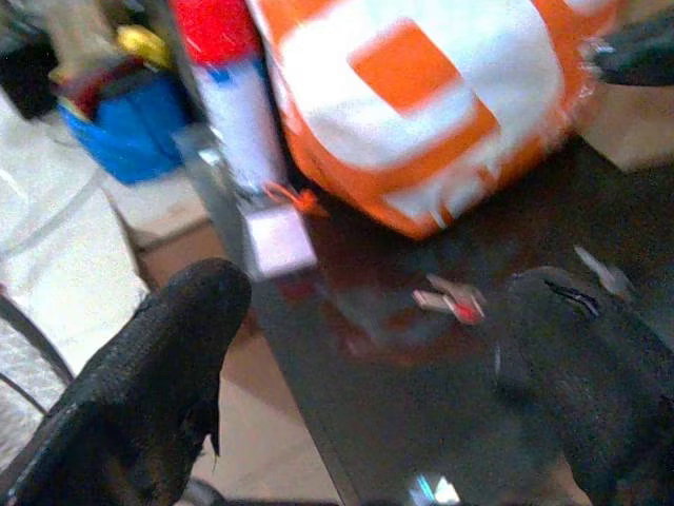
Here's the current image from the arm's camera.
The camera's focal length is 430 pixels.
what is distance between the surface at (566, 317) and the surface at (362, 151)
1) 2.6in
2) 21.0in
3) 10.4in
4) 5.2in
3

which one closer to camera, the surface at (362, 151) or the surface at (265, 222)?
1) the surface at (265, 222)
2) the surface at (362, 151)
2

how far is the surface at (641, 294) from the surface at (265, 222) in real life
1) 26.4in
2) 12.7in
2

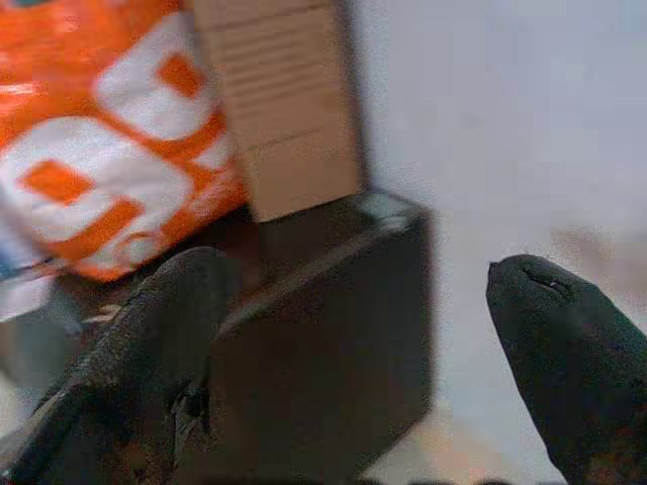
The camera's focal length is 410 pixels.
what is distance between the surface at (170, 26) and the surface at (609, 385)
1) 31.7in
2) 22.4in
2

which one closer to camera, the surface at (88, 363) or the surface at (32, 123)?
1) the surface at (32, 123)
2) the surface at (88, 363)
2

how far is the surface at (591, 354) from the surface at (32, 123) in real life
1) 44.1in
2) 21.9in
2

